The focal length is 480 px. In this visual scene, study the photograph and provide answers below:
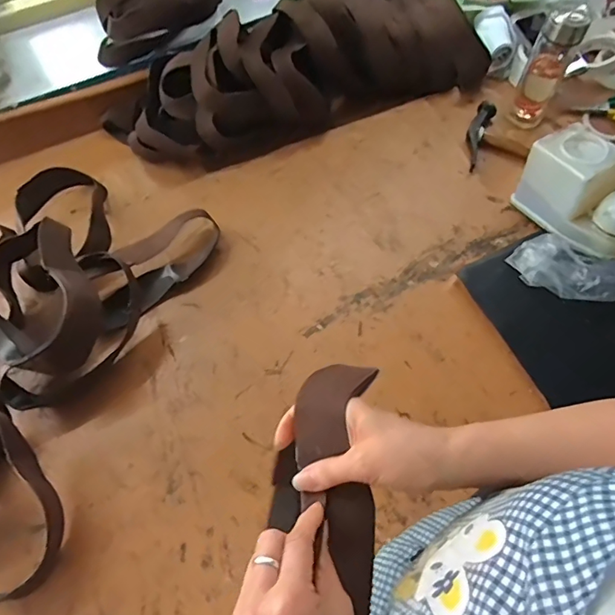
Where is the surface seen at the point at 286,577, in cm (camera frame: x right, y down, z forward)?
(-1.3, 17.0, 29.2)

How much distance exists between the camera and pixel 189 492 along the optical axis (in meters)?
0.640

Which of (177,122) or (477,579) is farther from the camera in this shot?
(177,122)

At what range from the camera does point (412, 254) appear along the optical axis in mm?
816

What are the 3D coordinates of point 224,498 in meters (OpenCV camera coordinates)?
(-0.112, 0.259, 0.638)

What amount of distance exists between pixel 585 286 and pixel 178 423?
0.644 metres

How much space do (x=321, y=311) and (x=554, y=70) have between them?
1.915 feet

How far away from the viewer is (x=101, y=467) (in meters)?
0.653

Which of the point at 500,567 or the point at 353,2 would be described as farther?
the point at 353,2

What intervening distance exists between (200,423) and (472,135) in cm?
69.7

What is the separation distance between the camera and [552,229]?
0.804 meters

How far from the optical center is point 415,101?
0.973m

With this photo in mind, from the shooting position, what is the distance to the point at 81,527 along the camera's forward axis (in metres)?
0.607

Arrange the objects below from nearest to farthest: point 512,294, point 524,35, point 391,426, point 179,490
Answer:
point 391,426 → point 179,490 → point 512,294 → point 524,35

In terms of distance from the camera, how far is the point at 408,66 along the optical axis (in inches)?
35.28

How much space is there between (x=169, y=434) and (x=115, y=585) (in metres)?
0.198

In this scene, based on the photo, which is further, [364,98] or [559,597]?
[364,98]

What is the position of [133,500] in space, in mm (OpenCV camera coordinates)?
(-230, 257, 630)

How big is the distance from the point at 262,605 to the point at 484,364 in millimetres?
535

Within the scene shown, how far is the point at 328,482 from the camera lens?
1.206 feet

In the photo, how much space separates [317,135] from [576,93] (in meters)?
0.505

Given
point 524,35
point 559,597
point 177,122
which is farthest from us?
point 524,35

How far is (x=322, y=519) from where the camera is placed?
34.4 centimetres
